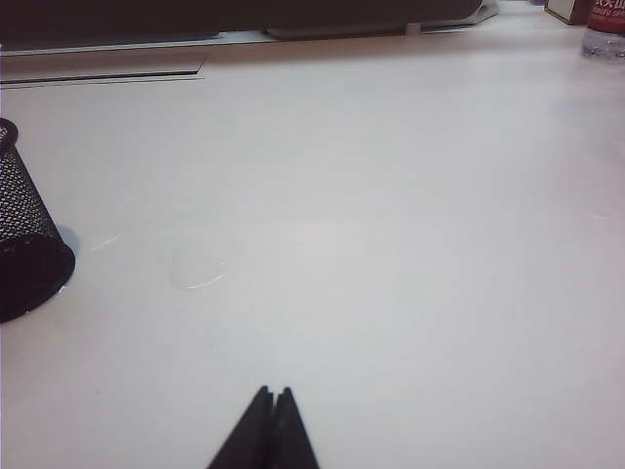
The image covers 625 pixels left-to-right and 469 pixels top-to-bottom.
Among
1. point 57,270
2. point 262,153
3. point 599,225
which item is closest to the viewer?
point 57,270

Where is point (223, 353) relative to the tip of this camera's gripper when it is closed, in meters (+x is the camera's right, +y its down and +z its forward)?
(-0.044, 0.029, 0.150)

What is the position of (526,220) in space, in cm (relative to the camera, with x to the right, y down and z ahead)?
(15.3, -0.9, 32.7)

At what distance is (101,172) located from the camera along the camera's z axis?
1.337 feet

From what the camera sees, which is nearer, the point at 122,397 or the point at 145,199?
the point at 122,397

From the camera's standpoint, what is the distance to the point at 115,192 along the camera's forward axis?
379 mm

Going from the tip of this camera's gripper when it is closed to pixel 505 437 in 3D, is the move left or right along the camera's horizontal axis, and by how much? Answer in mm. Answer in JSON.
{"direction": "right", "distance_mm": 94}

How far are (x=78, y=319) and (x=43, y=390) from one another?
4.7 cm

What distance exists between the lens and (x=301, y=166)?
401 mm

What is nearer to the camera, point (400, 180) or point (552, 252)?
point (552, 252)

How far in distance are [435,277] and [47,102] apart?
1.712ft

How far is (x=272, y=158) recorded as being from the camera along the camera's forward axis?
1.358 ft

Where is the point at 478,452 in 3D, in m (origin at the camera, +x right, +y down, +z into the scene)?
(0.071, 0.098, 0.198)

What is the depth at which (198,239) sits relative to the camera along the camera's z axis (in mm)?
325

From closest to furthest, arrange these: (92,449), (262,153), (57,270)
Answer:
(92,449)
(57,270)
(262,153)

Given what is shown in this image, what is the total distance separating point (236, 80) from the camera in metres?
0.58

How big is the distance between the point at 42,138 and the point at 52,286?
0.26 m

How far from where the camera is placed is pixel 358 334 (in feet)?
0.82

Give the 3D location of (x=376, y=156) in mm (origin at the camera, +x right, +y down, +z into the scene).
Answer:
(54, -70, 410)

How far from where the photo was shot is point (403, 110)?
1.593ft

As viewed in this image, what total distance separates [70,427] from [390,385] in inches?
6.19

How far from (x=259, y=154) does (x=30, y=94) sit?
14.29 inches

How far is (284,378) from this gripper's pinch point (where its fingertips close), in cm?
14.1

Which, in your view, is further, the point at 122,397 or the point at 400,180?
the point at 400,180

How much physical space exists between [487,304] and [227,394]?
15.7cm

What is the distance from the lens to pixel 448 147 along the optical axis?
1.370 ft

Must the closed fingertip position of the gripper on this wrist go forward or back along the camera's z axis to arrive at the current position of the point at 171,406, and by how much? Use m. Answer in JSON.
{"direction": "forward", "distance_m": 0.126}
